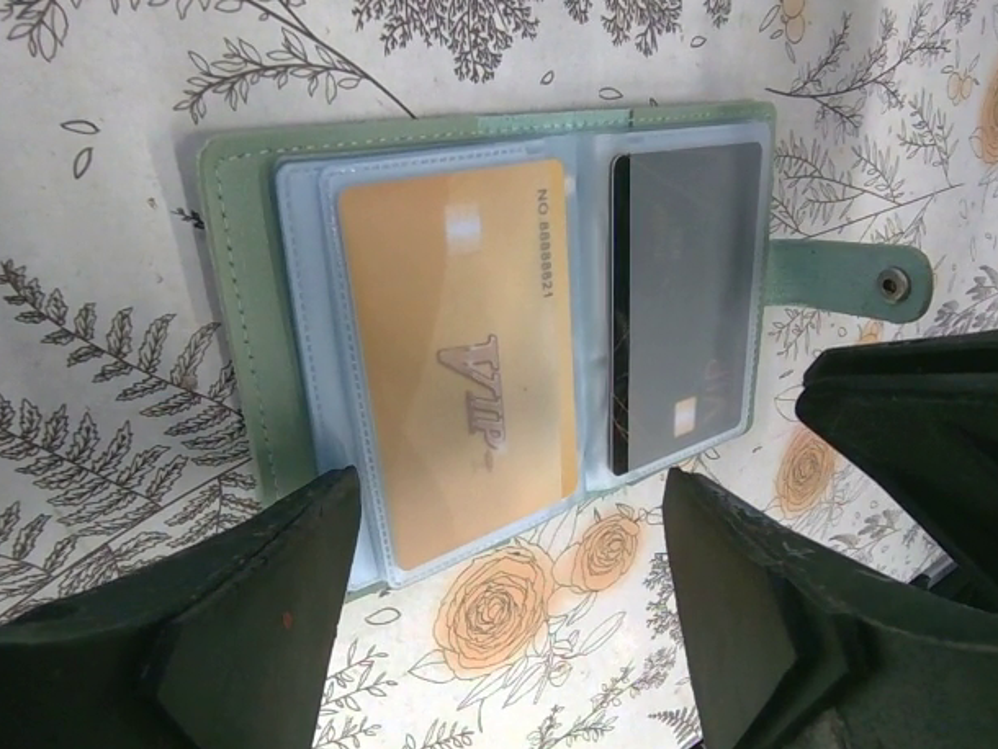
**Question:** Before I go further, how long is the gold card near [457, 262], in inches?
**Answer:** About 3 inches

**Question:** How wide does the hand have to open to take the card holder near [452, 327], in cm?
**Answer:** About 9 centimetres

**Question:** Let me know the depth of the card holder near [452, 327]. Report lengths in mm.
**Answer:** About 151 millimetres

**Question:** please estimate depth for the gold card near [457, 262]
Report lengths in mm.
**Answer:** About 147 millimetres

